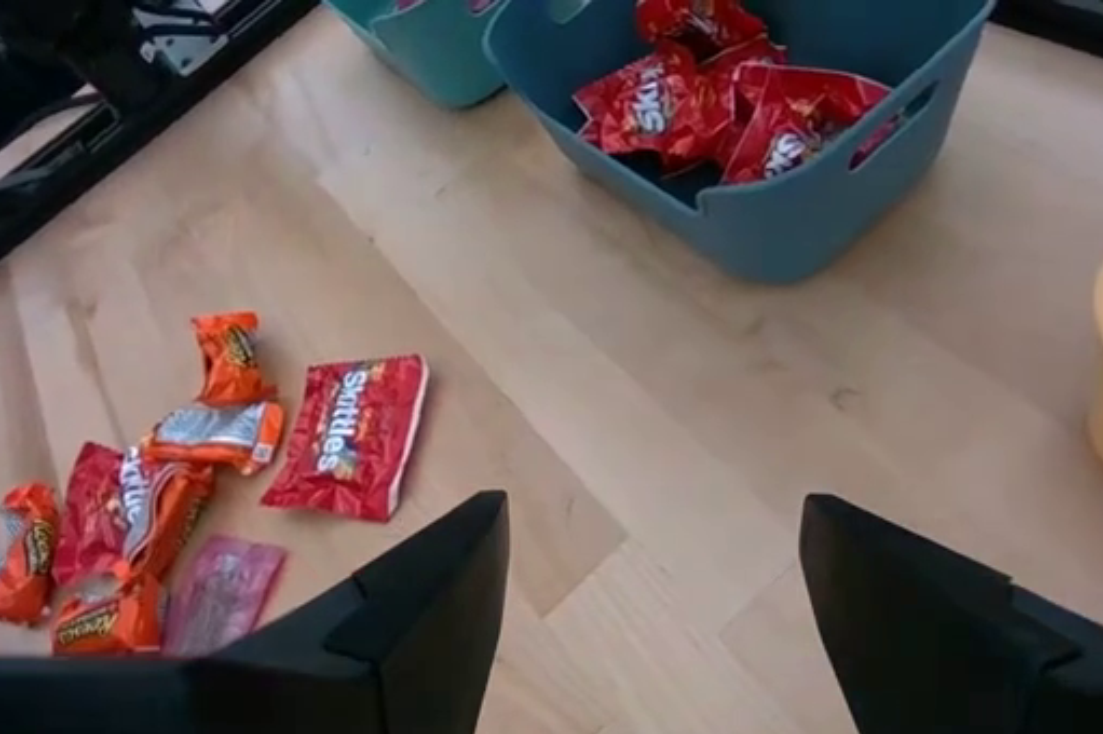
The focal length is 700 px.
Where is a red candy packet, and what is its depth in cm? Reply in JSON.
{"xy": [352, 439], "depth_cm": 33.7}
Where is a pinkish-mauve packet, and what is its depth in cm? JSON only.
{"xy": [216, 603], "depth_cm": 32.6}
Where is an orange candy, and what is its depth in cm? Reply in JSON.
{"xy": [11, 596], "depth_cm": 35.2}
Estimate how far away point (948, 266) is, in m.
0.29
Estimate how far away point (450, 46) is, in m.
0.40
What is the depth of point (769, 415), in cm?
28.3
